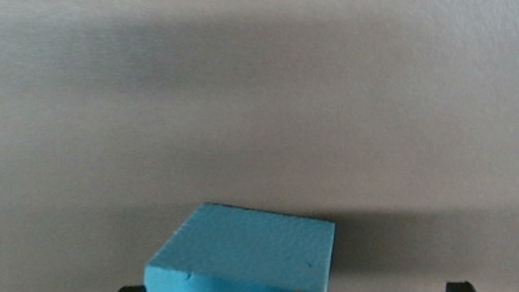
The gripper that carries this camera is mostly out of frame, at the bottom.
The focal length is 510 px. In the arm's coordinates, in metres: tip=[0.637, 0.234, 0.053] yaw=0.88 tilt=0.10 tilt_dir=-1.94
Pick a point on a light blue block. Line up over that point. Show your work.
Light blue block: at (237, 283)
Going straight down, the gripper lands at: (298, 289)
Error right in the picture ≈ -0.020 m
Error up in the picture ≈ 0.003 m
Picture right, in the arm's axes = (cos(yaw), sin(yaw)) = (cos(0.88), sin(0.88)) = (0.637, 0.771)
Picture up, in the arm's axes = (-sin(yaw), cos(yaw)) = (-0.771, 0.637)
Move = error right · picture right + error up · picture up = -0.020 · (0.637, 0.771) + 0.003 · (-0.771, 0.637) = (-0.015, -0.014) m
New position = tip + move = (0.637, 0.234) + (-0.015, -0.014) = (0.622, 0.220) m
Distance to move = √((-0.015)² + (-0.014)²) = 0.021 m
Lined up to begin with (within 0.02 m)? 0.021 ≥ 0.02, so no
